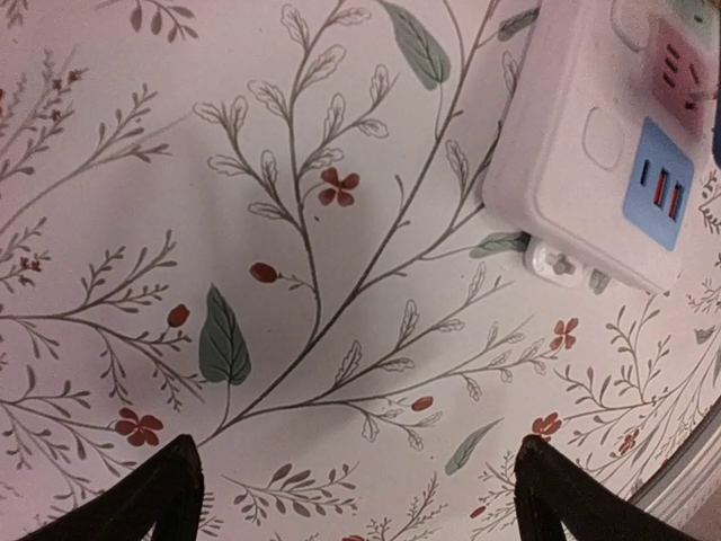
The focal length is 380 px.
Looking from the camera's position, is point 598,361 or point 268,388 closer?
point 268,388

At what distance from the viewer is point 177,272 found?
0.107 metres

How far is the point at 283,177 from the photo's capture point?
10.6cm

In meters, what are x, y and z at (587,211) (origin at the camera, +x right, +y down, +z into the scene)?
(0.062, -0.014, 0.090)

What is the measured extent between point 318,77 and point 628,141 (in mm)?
92

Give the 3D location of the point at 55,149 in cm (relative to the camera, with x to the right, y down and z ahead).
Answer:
(-9.5, -3.6, 9.1)

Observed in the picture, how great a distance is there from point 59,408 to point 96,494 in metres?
0.045

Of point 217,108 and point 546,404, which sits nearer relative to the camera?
point 217,108

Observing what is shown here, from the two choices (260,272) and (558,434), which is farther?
(558,434)

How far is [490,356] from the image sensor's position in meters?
0.130

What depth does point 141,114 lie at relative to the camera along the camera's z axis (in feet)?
0.311

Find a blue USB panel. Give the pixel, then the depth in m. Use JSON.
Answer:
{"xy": [659, 185], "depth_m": 0.095}

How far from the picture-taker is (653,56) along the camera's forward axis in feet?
0.277

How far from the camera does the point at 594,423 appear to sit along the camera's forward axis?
0.495ft

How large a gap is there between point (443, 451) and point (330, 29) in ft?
0.503

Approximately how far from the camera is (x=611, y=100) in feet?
0.279

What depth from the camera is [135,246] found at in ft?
0.337

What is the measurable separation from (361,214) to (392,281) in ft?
0.075
